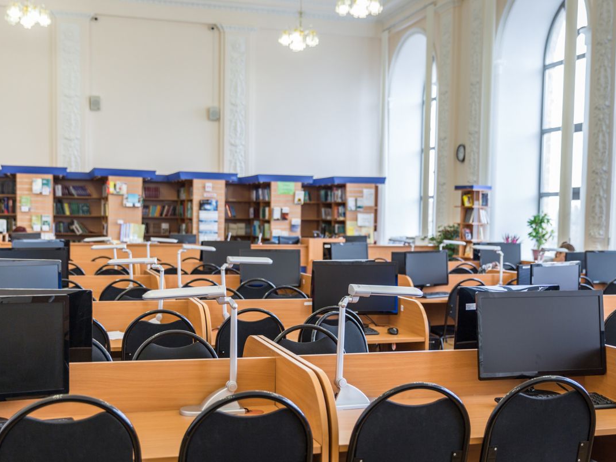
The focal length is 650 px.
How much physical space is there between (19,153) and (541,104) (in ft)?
33.1

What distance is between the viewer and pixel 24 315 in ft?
7.71

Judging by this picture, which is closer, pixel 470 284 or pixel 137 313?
pixel 137 313

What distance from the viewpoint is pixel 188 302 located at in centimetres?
435

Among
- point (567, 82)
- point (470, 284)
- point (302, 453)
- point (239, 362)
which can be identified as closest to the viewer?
point (302, 453)

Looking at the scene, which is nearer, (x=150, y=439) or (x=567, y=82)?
(x=150, y=439)

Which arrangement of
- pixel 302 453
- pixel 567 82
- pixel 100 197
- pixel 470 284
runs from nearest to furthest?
pixel 302 453
pixel 470 284
pixel 567 82
pixel 100 197

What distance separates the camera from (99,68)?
13.6 metres

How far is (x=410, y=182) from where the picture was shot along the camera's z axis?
15.1 m

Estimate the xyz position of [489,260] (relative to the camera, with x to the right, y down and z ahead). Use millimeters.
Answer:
(2282, 374, 8139)

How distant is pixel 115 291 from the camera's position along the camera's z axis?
17.0 feet

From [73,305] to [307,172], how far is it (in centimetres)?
1249

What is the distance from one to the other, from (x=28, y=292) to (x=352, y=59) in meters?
13.6

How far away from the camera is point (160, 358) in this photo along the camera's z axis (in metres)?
3.06

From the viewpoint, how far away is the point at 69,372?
2.50 m

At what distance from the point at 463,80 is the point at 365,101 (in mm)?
3735

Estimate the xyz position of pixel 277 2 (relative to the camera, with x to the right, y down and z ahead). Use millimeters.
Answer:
(-682, -5113, 14512)

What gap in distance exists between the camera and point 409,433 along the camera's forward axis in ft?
7.05

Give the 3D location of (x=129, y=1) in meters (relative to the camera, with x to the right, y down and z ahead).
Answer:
(-3.76, -4.84, 13.75)

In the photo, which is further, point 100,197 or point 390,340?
point 100,197

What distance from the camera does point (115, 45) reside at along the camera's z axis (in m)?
13.7

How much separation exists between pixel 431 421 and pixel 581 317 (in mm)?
1164

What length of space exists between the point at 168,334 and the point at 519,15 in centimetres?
946
